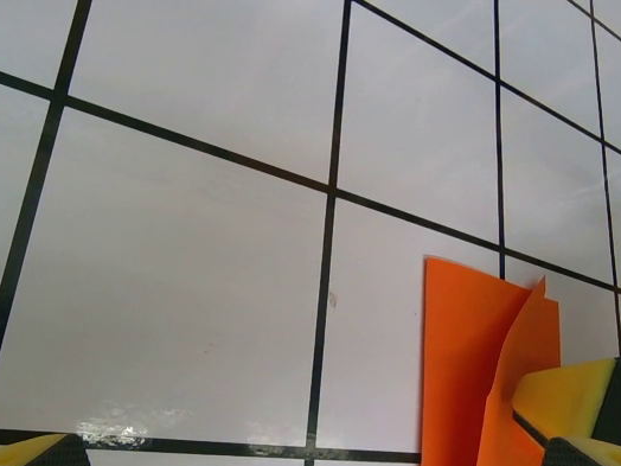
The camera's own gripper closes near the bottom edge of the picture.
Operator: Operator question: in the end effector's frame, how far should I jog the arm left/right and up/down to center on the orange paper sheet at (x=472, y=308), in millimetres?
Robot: 73 to the right / 32 down
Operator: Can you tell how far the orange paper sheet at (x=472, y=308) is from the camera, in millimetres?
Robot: 214
